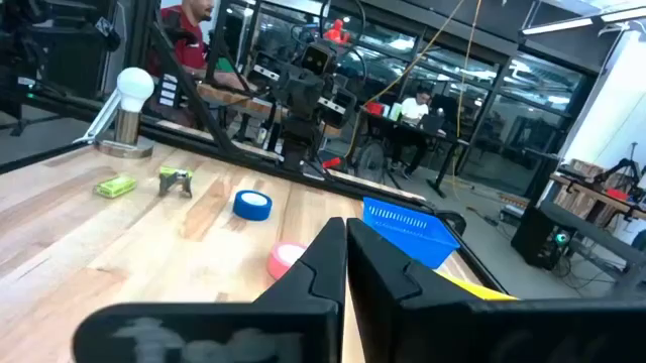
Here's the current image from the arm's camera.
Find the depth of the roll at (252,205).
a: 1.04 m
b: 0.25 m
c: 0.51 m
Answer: c
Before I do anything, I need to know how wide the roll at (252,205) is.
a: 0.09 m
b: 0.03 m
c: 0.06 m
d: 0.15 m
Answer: c
